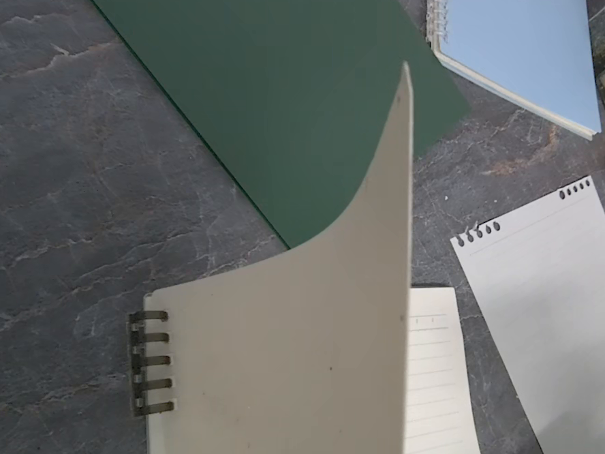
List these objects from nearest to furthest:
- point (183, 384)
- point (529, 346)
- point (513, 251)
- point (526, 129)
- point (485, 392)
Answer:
1. point (183, 384)
2. point (485, 392)
3. point (529, 346)
4. point (513, 251)
5. point (526, 129)

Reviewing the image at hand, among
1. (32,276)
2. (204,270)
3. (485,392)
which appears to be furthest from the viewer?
(485,392)

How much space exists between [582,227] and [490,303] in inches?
5.21

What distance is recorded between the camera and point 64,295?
0.739ft

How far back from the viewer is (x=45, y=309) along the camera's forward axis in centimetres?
22.1

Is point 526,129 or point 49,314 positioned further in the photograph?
point 526,129

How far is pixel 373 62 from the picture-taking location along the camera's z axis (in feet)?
1.083

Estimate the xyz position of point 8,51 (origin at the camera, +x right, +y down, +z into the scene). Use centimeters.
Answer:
(-13.0, -7.3, 25.4)

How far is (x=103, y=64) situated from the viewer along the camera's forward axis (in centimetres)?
26.7

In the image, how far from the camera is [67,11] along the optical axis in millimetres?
270

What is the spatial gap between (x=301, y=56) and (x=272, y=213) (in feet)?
0.341

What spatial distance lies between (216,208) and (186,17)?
106 mm

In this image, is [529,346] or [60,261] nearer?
[60,261]

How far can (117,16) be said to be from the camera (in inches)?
10.88

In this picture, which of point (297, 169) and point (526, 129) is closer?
point (297, 169)

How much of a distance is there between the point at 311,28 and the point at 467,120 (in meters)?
0.129

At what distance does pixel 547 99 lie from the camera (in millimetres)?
380

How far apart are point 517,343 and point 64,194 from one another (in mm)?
277

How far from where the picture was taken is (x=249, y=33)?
0.301 metres

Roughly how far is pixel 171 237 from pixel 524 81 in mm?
308

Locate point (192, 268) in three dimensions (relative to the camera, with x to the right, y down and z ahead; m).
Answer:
(-0.052, 0.021, 0.246)

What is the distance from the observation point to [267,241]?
262 millimetres

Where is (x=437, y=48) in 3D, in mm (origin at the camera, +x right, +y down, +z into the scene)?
(105, -125, 349)
